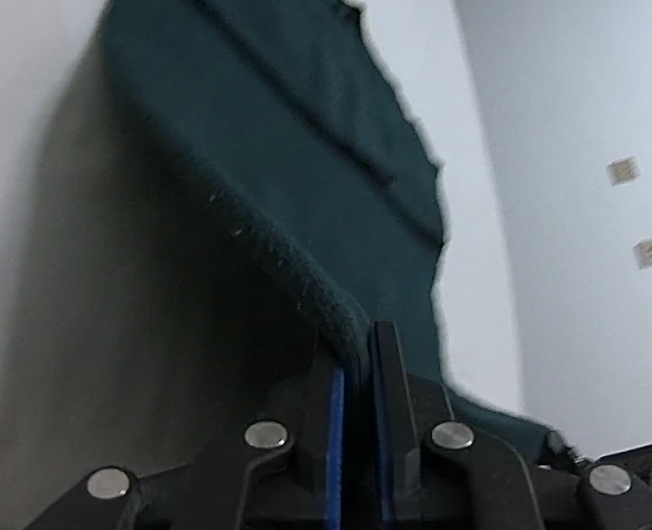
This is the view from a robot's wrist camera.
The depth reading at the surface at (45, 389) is 18.3 cm.
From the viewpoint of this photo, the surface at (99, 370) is 20.8 cm away.
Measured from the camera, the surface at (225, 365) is 28.0 cm away.
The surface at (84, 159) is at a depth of 22.0 cm.
